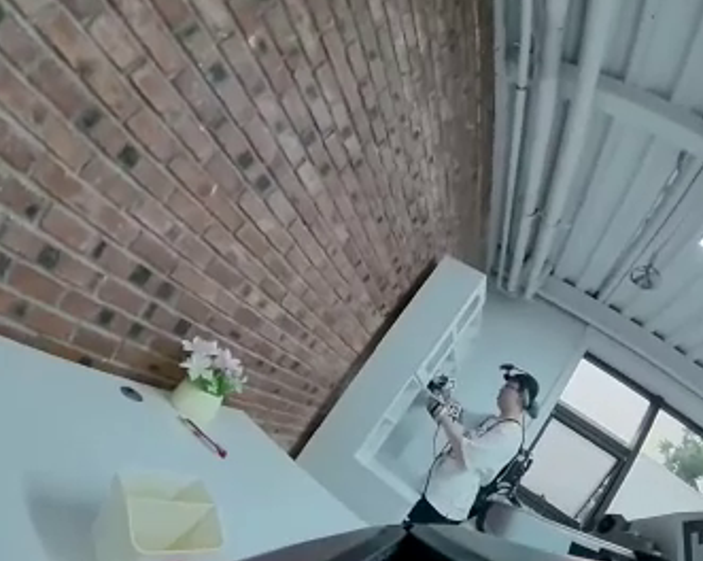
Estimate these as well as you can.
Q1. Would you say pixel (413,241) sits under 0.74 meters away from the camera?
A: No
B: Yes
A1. A

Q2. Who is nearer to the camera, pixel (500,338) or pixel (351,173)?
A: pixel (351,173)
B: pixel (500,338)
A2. A

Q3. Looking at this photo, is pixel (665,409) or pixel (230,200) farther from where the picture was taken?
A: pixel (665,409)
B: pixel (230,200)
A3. A

